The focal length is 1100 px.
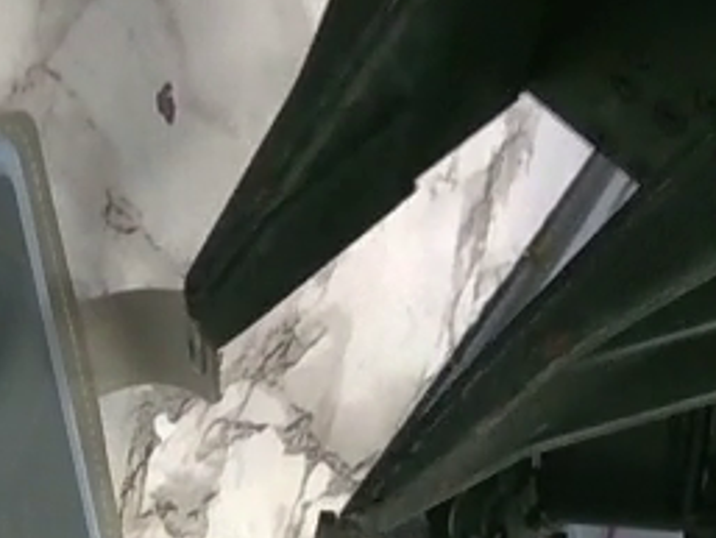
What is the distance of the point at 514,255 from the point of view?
1.601 ft

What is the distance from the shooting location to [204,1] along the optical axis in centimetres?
27.8

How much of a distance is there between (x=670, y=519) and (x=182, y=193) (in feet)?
0.853

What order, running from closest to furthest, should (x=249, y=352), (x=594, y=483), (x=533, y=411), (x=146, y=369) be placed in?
1. (x=533, y=411)
2. (x=146, y=369)
3. (x=249, y=352)
4. (x=594, y=483)

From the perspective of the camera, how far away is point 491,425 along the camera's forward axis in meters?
0.156

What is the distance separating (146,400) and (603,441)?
0.245 m

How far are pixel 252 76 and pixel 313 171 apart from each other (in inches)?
5.11

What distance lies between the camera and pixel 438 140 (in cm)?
20.1

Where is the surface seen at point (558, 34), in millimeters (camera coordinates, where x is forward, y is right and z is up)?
(202, 33, 39)

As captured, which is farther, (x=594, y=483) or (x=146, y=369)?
(x=594, y=483)

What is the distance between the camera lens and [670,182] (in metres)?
0.145

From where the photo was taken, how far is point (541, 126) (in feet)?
1.724

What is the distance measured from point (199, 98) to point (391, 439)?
0.147 metres

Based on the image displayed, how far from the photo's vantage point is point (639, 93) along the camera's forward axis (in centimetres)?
19.6

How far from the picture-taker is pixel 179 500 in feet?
0.854

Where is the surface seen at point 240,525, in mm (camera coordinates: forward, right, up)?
(285, -31, -68)

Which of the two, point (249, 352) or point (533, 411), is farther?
point (249, 352)

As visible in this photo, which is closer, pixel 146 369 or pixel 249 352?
pixel 146 369

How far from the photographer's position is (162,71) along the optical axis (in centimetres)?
26.1

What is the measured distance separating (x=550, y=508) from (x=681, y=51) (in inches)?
12.22

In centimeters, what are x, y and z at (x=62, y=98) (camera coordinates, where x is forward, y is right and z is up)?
(22.8, -6.2, 3.6)

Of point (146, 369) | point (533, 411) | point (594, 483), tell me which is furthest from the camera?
point (594, 483)

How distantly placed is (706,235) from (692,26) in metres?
0.051
